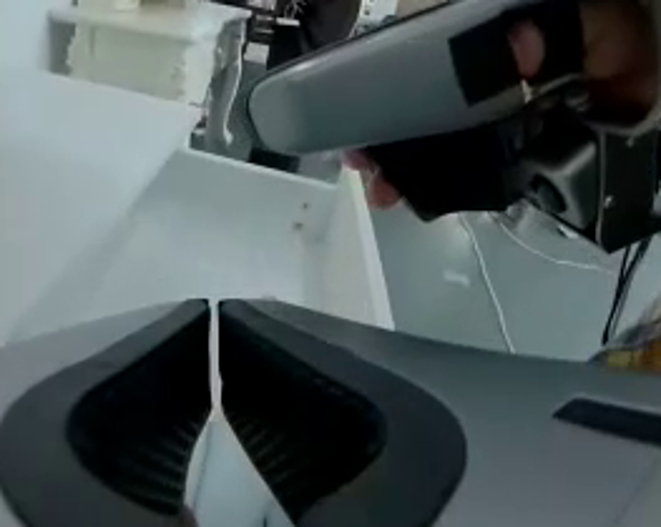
Of the two, pixel (315, 114) and pixel (94, 274), which one is farther back?
Answer: pixel (94, 274)
Of pixel (76, 121) and pixel (227, 212), which is a longer way from the camera?
Answer: pixel (227, 212)
Tell me the distance from the viewpoint to pixel (174, 63). (in metres) No need to be exact. Digits only.
Answer: 0.83
In this picture, how far from the camera is pixel (187, 116) (metres)? No need to be exact. Digits only.
Answer: 0.41
What distance separates pixel (142, 355) from the camera (metres)? No need to be exact. Digits only.
Answer: 0.08
